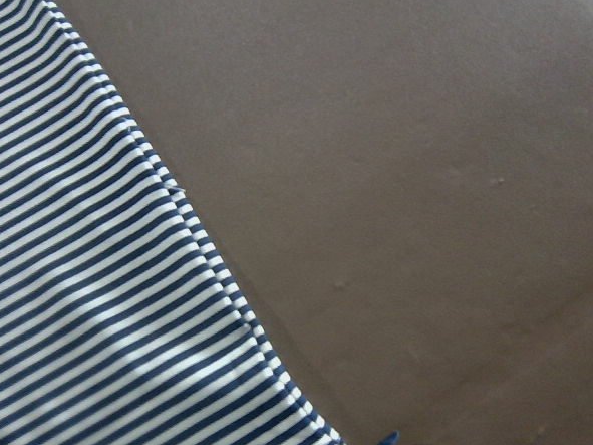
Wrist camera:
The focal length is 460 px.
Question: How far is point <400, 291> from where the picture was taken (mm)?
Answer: 172

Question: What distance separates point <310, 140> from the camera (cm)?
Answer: 18.7

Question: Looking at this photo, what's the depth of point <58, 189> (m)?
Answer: 0.192

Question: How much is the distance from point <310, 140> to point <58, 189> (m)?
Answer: 0.105

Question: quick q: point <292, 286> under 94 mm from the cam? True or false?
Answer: False.

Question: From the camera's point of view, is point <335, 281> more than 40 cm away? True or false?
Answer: False.

